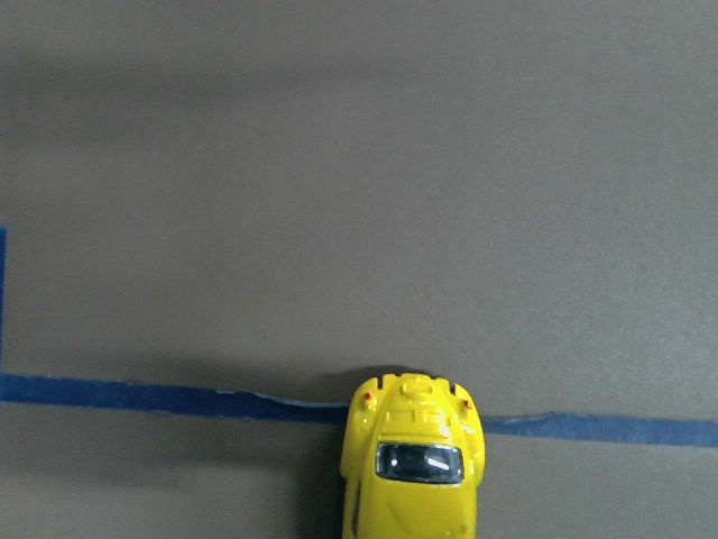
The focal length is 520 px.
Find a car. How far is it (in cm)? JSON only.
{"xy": [412, 449], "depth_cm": 15.5}
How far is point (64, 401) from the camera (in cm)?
18.6
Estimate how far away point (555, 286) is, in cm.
18.7
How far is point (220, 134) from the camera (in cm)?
18.5
